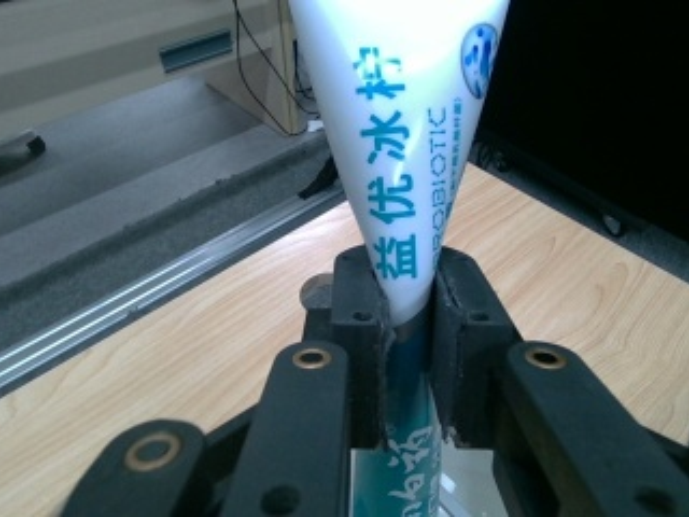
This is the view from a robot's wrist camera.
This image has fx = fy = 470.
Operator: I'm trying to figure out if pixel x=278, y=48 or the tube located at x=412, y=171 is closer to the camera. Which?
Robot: the tube located at x=412, y=171
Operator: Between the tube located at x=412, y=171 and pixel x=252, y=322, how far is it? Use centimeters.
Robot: 33.3 centimeters
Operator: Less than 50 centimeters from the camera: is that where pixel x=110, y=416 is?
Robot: yes
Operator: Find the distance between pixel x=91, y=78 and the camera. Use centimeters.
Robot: 114.9 centimeters
